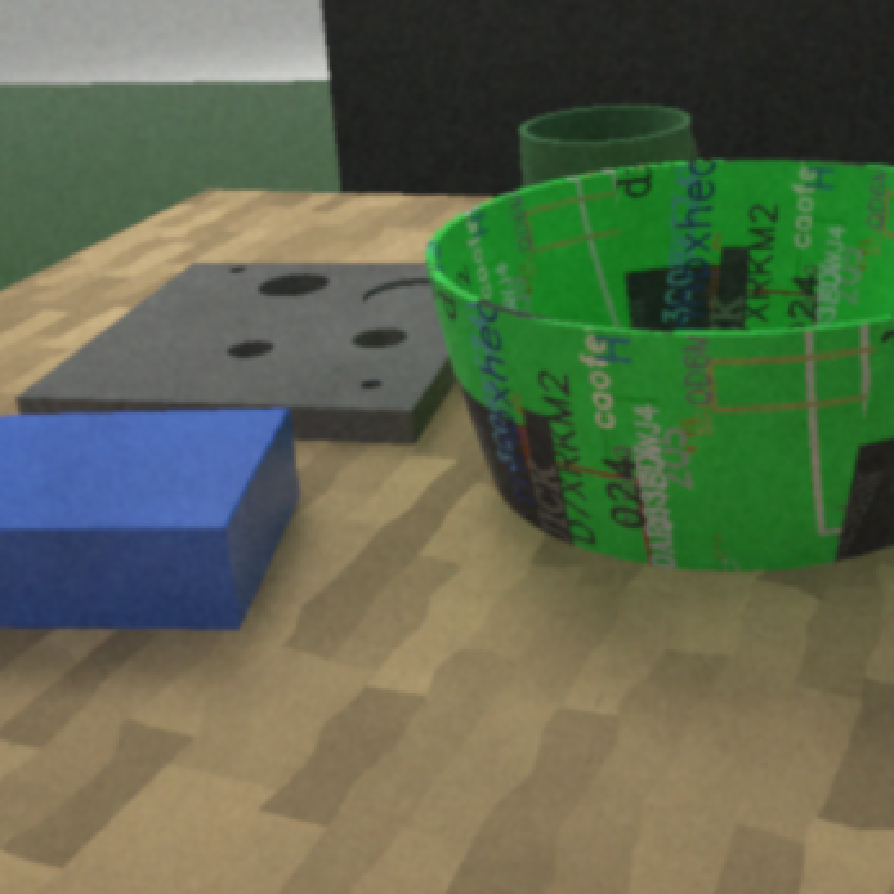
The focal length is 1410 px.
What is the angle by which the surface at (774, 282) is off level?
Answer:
77 deg
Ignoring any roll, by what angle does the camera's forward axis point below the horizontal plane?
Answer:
25 deg
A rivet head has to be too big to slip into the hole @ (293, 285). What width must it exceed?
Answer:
3.8 centimeters
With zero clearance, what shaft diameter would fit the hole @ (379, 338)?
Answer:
2.7 centimeters
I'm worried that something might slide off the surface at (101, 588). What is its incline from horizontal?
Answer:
90 deg
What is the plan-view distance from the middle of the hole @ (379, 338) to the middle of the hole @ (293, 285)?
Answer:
10.5 centimeters
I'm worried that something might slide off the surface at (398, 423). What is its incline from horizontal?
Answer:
88 deg
